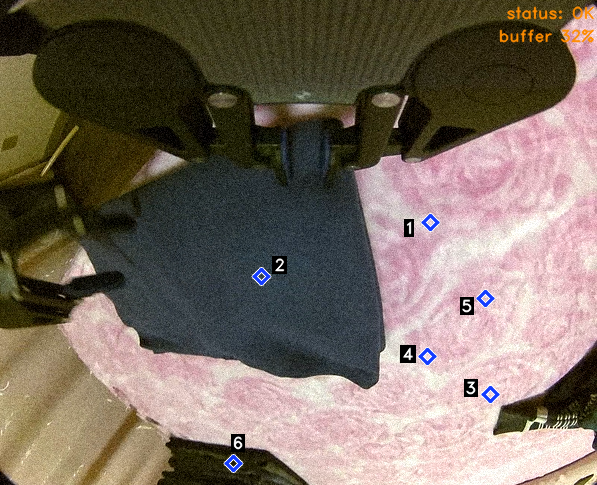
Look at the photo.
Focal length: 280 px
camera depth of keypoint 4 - 25.3 centimeters.
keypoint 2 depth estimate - 21.4 centimeters.
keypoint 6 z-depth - 46.5 centimeters.
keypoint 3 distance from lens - 25.7 centimeters.
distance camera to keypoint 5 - 20.6 centimeters.
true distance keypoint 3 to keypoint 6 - 54.3 centimeters.
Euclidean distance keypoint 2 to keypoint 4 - 19.2 centimeters.
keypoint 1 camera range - 19.0 centimeters.
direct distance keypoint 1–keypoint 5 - 9.6 centimeters.
